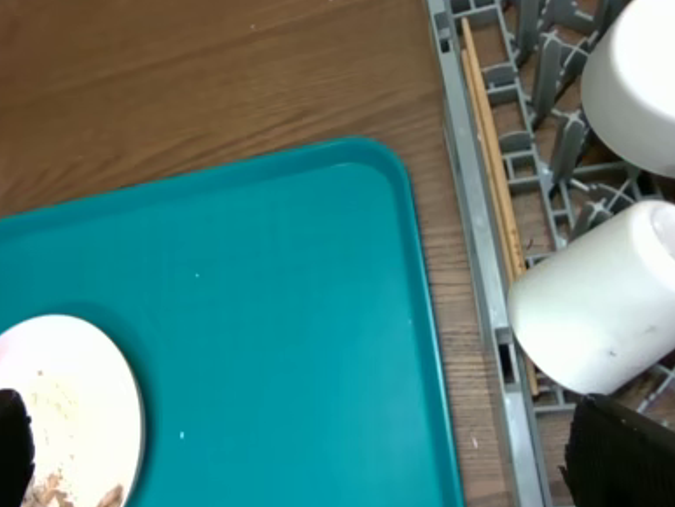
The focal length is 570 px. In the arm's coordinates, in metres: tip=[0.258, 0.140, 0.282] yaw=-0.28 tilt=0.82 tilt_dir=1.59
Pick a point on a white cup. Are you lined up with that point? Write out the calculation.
White cup: pixel (619, 298)
Spot straight below the gripper: (439, 420)
Offset right in the picture ≈ 0.091 m
Offset up in the picture ≈ 0.051 m
Picture right, in the arm's axes = (cos(yaw), sin(yaw)) = (cos(-0.28), sin(-0.28)) = (0.961, -0.276)
Picture up, in the arm's axes = (-sin(yaw), cos(yaw)) = (0.276, 0.961)
Move = offset right × picture right + offset up × picture up = 0.091 × (0.961, -0.276) + 0.051 × (0.276, 0.961) = (0.102, 0.024) m
New position = tip + move = (0.258, 0.140) + (0.102, 0.024) = (0.360, 0.164) m
Length of the move = √(0.102² + 0.024²) = 0.105 m
Lined up (within 0.02 m)? 0.105 ≥ 0.02, so no
